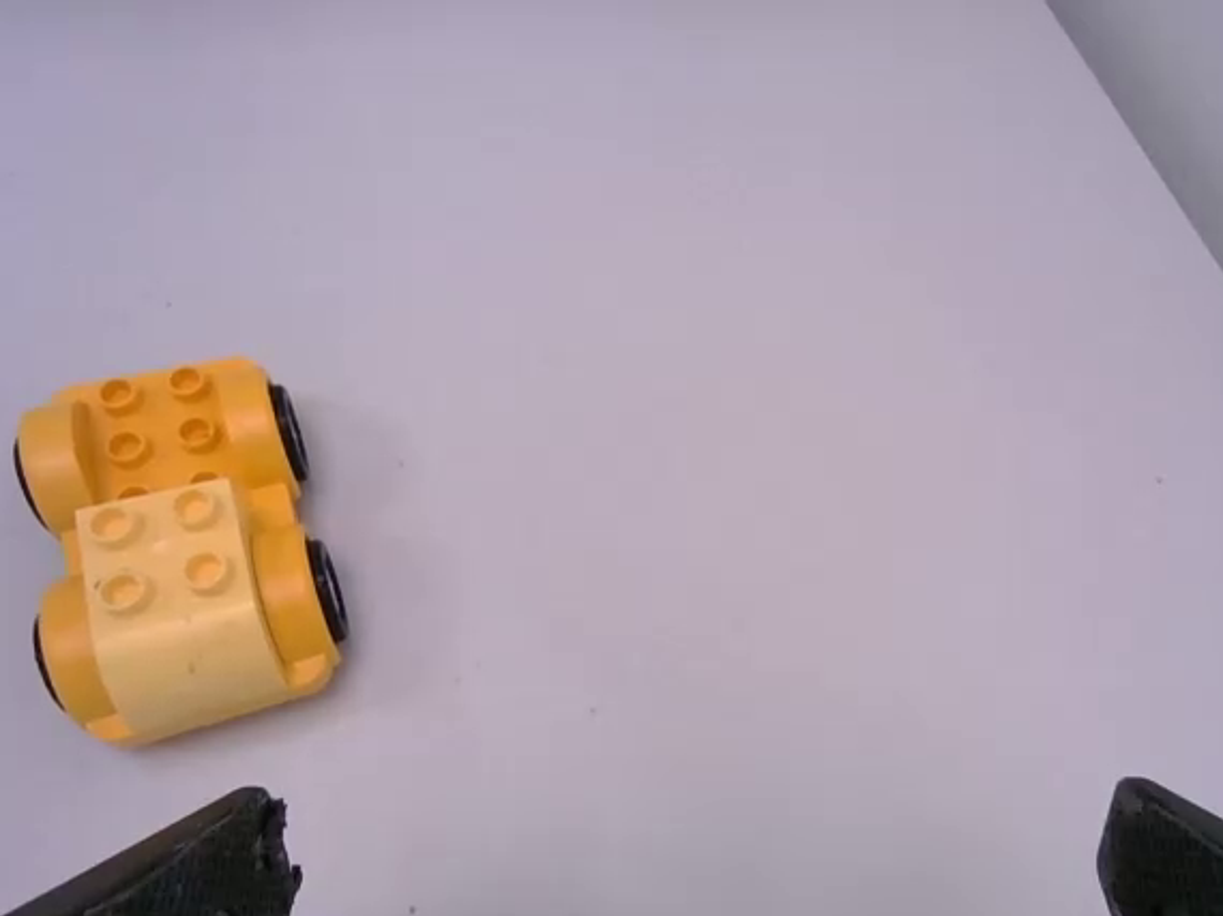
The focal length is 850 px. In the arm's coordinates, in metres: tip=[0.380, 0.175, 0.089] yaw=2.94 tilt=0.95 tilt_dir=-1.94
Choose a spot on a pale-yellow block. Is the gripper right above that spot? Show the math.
Pale-yellow block: at (183, 655)
Going straight down, the gripper lands at: (588, 900)
Gap right in the picture ≈ -0.091 m
Gap up in the picture ≈ 0.046 m
Picture right, in the arm's axes = (cos(yaw), sin(yaw)) = (cos(2.94), sin(2.94)) = (-0.980, 0.200)
Picture up, in the arm's axes = (-sin(yaw), cos(yaw)) = (-0.200, -0.980)
Move = gap right × picture right + gap up × picture up = -0.091 × (-0.980, 0.200) + 0.046 × (-0.200, -0.980) = (0.080, -0.063) m
Goal = tip + move = (0.380, 0.175) + (0.080, -0.063) = (0.460, 0.112) m
Distance to move = √(0.080² + (-0.063)²) = 0.102 m
Lined up (within 0.02 m)? 0.102 ≥ 0.02, so no
